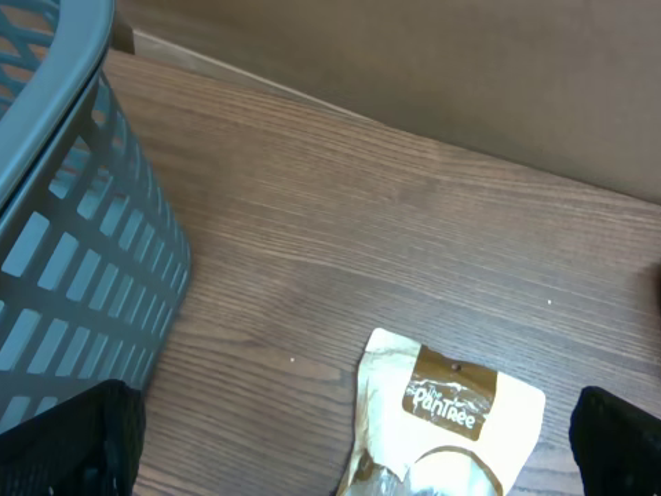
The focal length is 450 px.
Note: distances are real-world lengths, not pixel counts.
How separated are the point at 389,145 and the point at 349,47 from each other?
0.104m

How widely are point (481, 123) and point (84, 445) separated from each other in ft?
1.434

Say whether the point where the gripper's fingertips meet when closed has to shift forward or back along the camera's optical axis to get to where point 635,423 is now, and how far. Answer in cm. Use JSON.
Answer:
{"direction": "back", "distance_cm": 2.2}

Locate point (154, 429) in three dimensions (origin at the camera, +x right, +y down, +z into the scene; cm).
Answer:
(-14.6, 15.1, 37.7)

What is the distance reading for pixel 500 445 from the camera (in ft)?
1.141

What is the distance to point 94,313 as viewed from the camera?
248 mm

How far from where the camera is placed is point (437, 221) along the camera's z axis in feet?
1.435

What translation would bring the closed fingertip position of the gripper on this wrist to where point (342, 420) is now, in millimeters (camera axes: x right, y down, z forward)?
(6, 111, 280)

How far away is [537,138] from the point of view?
427 mm

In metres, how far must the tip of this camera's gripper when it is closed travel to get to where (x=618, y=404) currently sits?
0.052

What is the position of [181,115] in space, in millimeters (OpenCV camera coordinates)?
(-160, -143, 489)

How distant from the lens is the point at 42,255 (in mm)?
190

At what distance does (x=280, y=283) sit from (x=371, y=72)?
8.82 inches

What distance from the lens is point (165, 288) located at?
34.1cm

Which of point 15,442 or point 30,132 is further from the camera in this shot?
point 30,132

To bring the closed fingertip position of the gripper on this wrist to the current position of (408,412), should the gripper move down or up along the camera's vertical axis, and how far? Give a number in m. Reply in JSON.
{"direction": "down", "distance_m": 0.098}

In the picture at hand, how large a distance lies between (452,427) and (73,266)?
0.290m

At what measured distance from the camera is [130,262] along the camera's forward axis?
274 mm

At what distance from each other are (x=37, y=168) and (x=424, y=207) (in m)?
0.346

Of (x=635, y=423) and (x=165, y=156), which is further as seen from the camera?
(x=165, y=156)

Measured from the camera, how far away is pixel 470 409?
35.9 centimetres

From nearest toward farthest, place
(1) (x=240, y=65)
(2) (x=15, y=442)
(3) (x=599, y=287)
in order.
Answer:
(2) (x=15, y=442)
(3) (x=599, y=287)
(1) (x=240, y=65)

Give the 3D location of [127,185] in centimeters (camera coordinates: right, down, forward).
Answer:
(-10.9, -3.4, 24.5)

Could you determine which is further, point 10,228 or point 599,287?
point 599,287

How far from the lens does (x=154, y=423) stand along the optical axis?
37.9 centimetres

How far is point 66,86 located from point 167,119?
348mm

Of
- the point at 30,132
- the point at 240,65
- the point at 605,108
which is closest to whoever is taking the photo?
the point at 30,132
